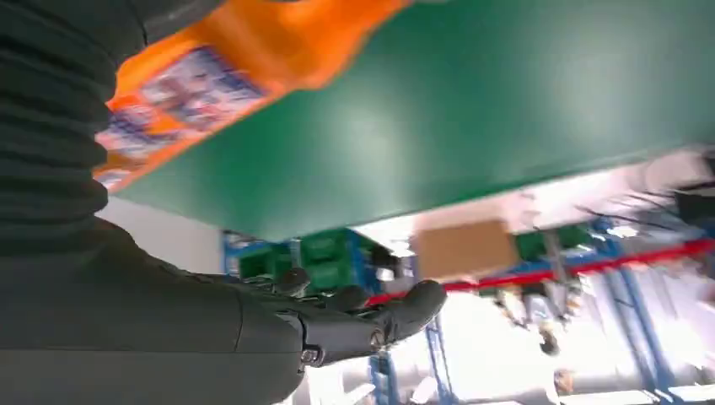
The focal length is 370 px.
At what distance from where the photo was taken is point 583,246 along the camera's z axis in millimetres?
2053

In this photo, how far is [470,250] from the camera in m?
0.881
